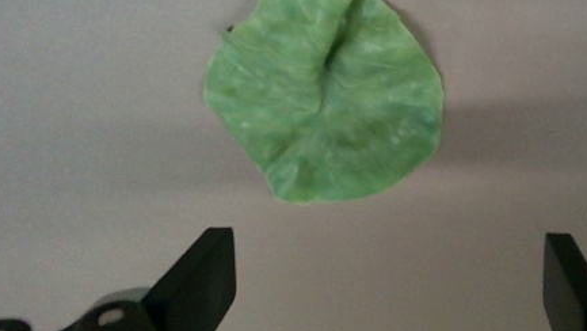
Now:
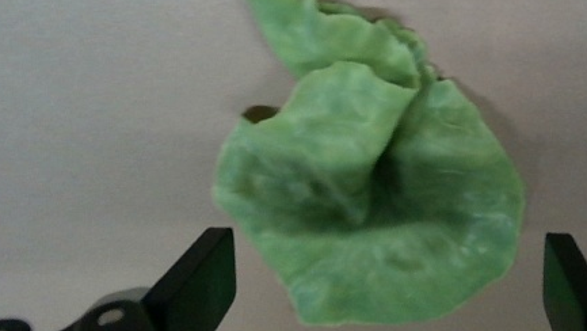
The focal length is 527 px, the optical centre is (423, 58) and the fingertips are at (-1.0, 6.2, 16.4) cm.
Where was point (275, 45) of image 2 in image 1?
out of view
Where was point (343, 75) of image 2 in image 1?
out of view
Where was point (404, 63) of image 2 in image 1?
out of view
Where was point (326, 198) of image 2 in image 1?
[288, 90]
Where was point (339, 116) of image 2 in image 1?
[293, 21]
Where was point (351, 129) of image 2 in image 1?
[303, 30]
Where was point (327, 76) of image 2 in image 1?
out of view
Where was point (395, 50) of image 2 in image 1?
out of view
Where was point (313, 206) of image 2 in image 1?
[279, 98]
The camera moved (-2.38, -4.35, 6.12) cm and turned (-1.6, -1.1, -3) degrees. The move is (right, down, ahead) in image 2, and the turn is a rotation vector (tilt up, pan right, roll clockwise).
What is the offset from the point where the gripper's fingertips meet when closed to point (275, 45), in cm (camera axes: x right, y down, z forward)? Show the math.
Match in image 1: out of view, so can't triangulate
Depth ≈ 17.1 cm
Right of the camera = (x - centre x) · depth / focal length = (275 - 423) · 17.1 / 527 = -4.8 cm
Down from the camera = (y - centre y) · depth / focal length = (45 - 58) · 17.1 / 527 = -0.4 cm
Offset = (right, down, depth) - fingertips = (-4.8, -0.4, 17.1) - (-1.0, 6.2, 16.4) = (-3.8, -6.6, 0.7) cm
Between the fingers? no
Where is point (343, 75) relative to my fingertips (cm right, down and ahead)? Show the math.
Match in image 1: out of view, so can't triangulate
Depth ≈ 16.5 cm
Right of the camera = (x - centre x) · depth / focal length = (343 - 423) · 16.5 / 527 = -2.5 cm
Down from the camera = (y - centre y) · depth / focal length = (75 - 58) · 16.5 / 527 = 0.5 cm
Offset = (right, down, depth) - fingertips = (-2.5, 0.5, 16.5) - (-1.0, 6.2, 16.4) = (-1.5, -5.7, 0.1) cm
Between the fingers? no
